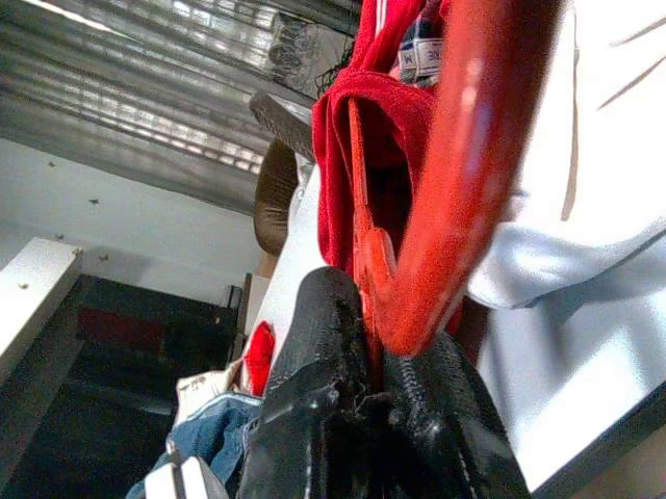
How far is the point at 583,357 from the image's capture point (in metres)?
0.153

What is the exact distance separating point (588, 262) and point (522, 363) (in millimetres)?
54

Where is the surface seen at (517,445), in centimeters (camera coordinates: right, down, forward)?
(7.7, 8.3, 17.2)

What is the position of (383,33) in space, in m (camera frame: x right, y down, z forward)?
(0.030, -0.123, 0.241)

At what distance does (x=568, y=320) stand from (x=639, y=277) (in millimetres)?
32

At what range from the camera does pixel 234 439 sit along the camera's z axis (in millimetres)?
548

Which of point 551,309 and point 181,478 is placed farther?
point 181,478

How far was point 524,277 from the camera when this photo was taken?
0.171 m

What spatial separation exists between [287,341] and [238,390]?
78.6 cm

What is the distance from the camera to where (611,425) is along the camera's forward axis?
0.458ft

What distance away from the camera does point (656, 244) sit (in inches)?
5.27

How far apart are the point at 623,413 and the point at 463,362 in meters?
0.110

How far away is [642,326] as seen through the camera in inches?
5.32

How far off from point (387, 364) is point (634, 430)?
0.125 metres

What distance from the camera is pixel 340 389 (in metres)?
0.058

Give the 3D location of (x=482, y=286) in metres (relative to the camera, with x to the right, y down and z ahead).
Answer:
(0.068, 0.019, 0.189)

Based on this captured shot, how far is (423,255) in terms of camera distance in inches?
2.25

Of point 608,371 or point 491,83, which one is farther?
point 608,371

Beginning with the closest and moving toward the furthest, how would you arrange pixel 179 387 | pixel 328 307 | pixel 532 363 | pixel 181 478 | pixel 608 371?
1. pixel 328 307
2. pixel 608 371
3. pixel 532 363
4. pixel 181 478
5. pixel 179 387

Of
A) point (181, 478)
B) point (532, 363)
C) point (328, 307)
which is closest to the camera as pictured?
point (328, 307)

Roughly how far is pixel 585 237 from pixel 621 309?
0.027m

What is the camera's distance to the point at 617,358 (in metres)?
0.141
